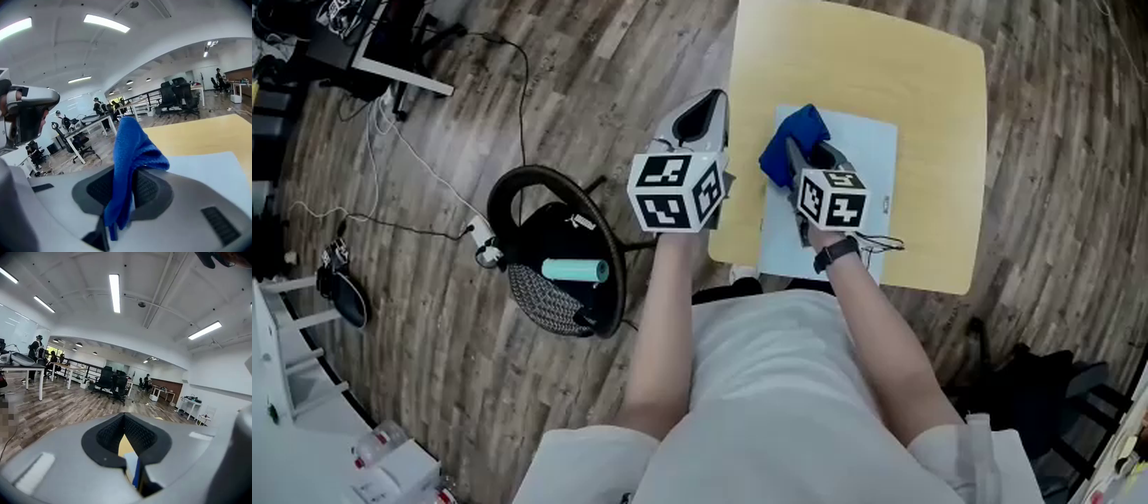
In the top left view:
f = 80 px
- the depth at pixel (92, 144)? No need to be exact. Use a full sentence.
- Pixel (92, 144) has a depth from the camera of 2.5 m.
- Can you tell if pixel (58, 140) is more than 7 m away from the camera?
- no
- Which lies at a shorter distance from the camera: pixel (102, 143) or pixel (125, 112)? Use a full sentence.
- Out of pixel (102, 143) and pixel (125, 112), closest to the camera is pixel (102, 143).
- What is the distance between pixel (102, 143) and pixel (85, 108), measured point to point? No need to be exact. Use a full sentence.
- A straight line from pixel (102, 143) to pixel (85, 108) would be 3.5 m long.
